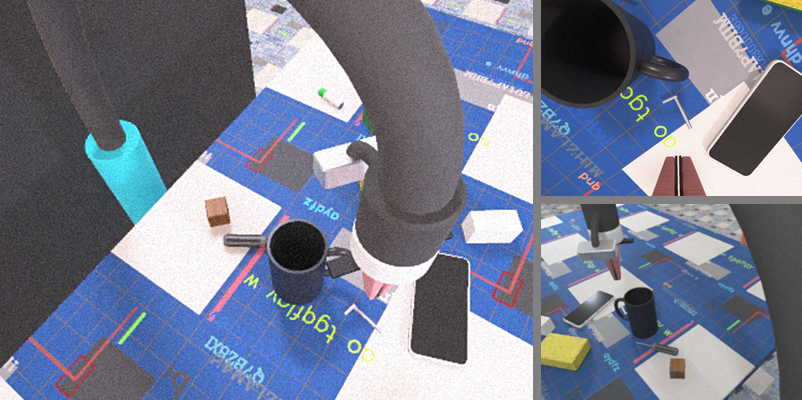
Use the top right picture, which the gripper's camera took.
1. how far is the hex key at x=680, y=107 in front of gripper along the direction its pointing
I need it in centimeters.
10.0 centimeters ahead.
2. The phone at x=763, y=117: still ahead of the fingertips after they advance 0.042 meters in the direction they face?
yes
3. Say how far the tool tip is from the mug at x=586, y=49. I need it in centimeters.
Approximately 13.9 centimeters.
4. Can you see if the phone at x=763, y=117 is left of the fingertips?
no
